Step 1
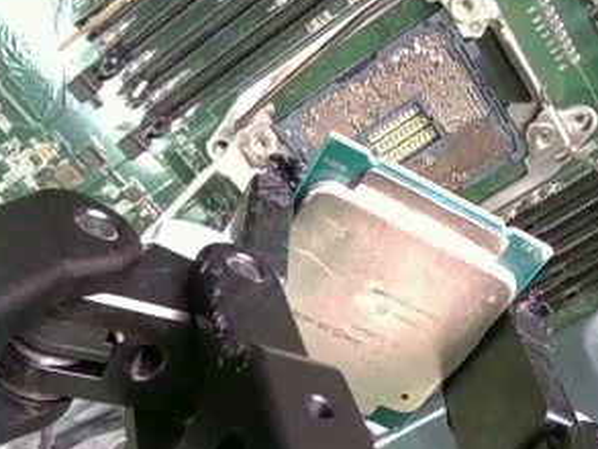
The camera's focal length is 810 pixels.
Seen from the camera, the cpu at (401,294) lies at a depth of 14.4 cm.
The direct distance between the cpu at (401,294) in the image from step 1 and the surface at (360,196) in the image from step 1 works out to 1.9 cm.
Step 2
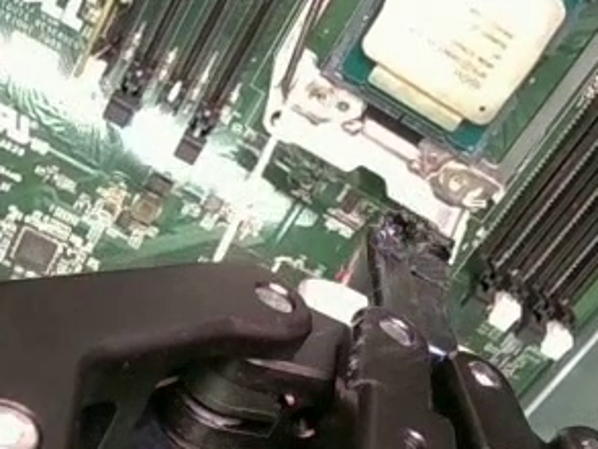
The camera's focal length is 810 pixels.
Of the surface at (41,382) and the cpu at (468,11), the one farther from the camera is the cpu at (468,11).
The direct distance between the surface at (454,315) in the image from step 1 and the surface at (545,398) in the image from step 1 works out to 2.6 cm.
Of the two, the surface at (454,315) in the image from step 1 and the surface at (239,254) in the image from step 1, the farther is the surface at (454,315) in the image from step 1.
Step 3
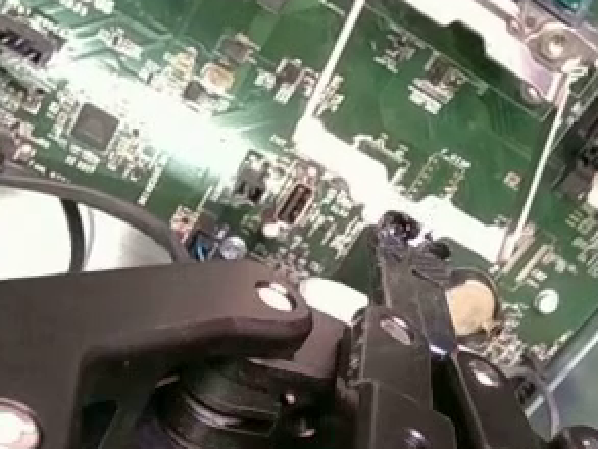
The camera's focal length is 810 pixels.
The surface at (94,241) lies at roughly 26.4 cm from the camera.
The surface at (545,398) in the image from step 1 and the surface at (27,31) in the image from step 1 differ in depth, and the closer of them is the surface at (545,398) in the image from step 1.
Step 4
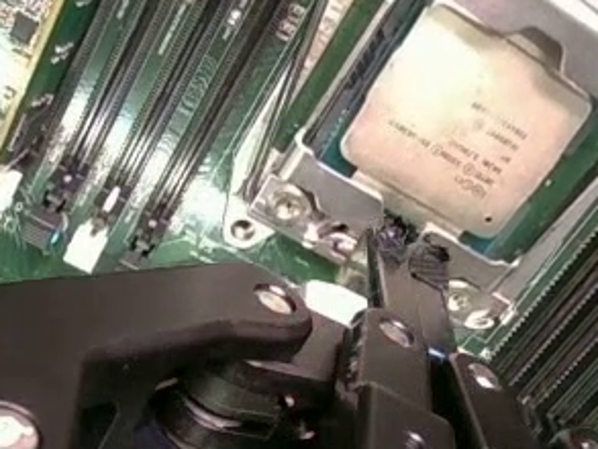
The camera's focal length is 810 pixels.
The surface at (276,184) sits 17.9 cm from the camera.
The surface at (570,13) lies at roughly 16.1 cm from the camera.
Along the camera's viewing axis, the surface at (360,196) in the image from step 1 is 13.9 cm out.
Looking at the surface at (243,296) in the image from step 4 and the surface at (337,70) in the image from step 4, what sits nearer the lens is the surface at (243,296) in the image from step 4.
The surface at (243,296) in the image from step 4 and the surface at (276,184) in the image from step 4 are 6.9 cm apart.
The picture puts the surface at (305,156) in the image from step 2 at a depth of 23.8 cm.
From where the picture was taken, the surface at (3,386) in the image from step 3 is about 7.5 cm away.
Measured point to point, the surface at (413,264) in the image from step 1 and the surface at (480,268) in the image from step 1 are 1.2 cm apart.
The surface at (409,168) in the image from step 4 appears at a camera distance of 17.5 cm.
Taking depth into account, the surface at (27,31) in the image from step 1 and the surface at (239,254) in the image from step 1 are 15.1 cm apart.
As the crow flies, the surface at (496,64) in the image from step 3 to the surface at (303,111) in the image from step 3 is 5.5 cm.
